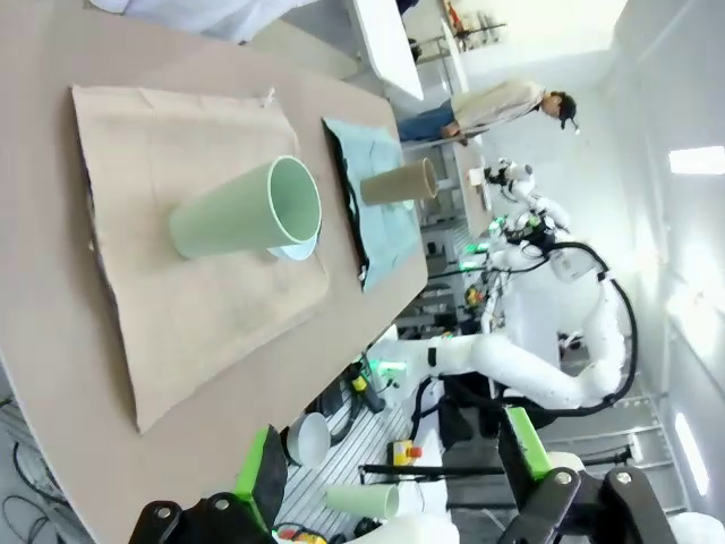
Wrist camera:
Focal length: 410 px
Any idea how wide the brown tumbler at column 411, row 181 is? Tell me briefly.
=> Maybe 7 cm.
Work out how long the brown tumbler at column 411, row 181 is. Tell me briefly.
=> I'd put the brown tumbler at column 411, row 181 at 17 cm.
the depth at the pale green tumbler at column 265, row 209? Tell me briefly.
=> Maybe 34 cm.
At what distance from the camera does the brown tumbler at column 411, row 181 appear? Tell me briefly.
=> About 84 cm.
